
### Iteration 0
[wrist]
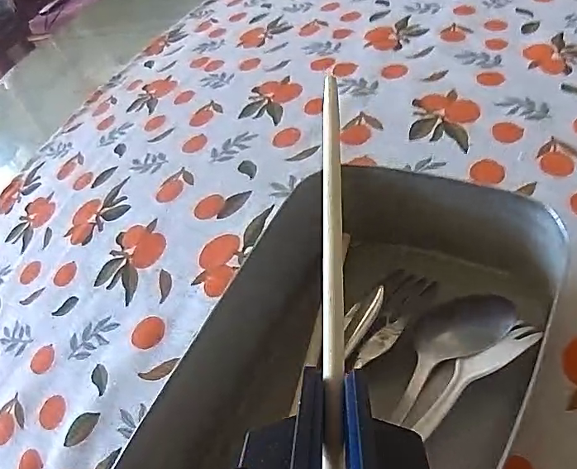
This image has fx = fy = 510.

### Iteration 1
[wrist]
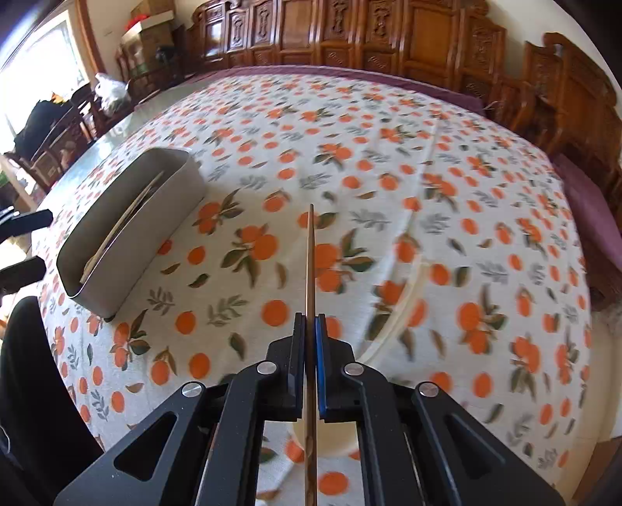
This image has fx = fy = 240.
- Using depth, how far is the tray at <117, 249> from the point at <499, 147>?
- The estimated distance from the point at <499, 147> to the tray at <117, 249> is 582 mm.
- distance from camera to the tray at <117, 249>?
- The tray at <117, 249> appears at a camera distance of 170 mm.
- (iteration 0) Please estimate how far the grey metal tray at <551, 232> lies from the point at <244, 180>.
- Measured in 3D, the distance from the grey metal tray at <551, 232> to the point at <244, 180> is 205 mm.
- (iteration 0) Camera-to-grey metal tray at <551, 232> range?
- The camera sees the grey metal tray at <551, 232> at a depth of 181 mm.
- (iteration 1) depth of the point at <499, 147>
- The point at <499, 147> appears at a camera distance of 299 mm.
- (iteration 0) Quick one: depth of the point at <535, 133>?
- The point at <535, 133> lies at roughly 284 mm from the camera.
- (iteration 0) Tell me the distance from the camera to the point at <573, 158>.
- The distance from the camera to the point at <573, 158> is 262 mm.
